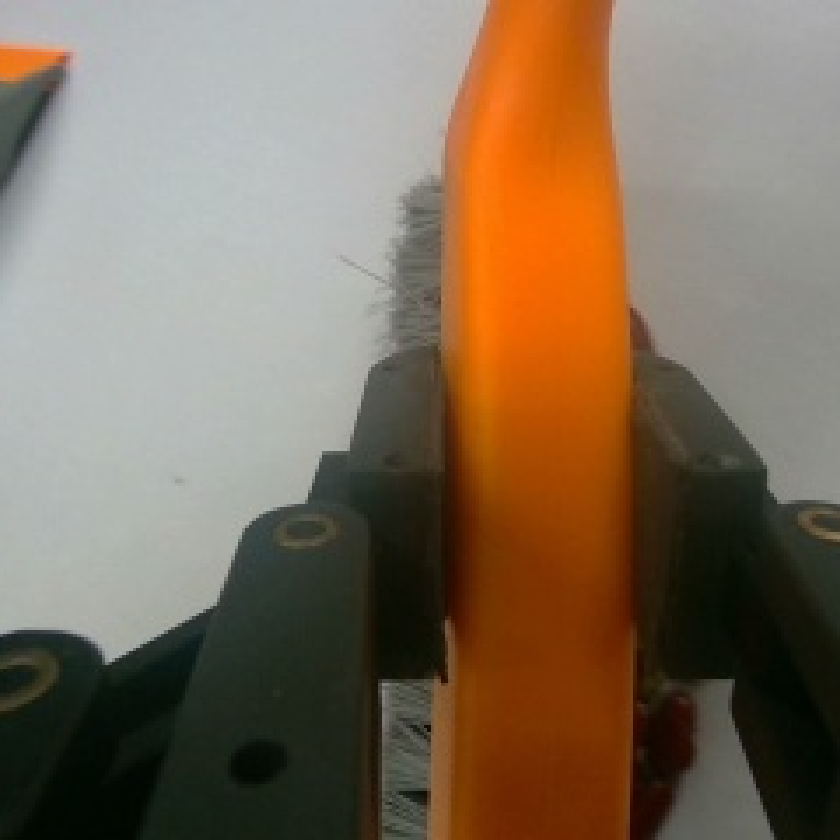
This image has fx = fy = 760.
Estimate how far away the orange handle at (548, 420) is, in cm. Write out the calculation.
Real size ≈ 2.0 cm
Endpoints: (451, 418), (629, 422)
Size in pixels = √((629 − 451)² + (422 − 418)²) = 178 px
Distance = focal length × real size / size in pixels = 760 × 2.0 / 178 = 8.5 cm
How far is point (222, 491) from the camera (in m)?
0.179
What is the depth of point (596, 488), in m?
0.085
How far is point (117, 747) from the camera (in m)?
0.062
